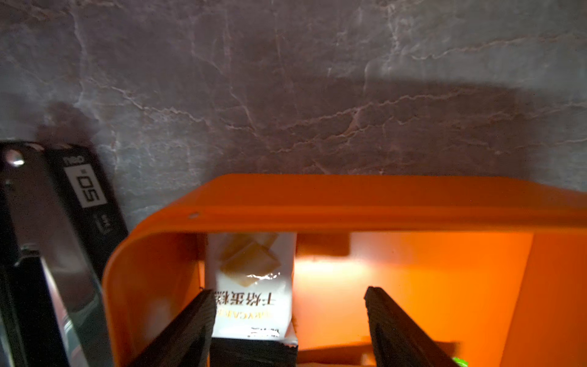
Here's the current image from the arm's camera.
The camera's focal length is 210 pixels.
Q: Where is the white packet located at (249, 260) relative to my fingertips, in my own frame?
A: 2.0cm to the left / 1.2cm up / 1.0cm forward.
